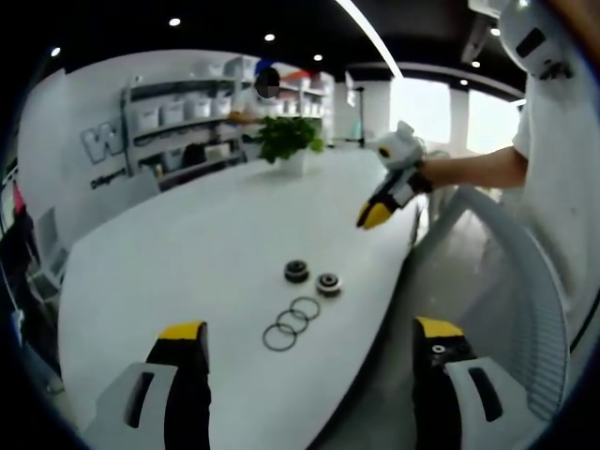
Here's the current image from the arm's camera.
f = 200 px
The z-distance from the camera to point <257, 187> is 0.82 metres.
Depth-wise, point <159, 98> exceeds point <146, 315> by 1.36 metres.
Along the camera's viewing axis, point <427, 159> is 0.29 metres out.
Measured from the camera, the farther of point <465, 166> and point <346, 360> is point <465, 166>.
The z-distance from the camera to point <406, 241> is 0.42 metres.
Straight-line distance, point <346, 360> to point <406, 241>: 0.31 metres.
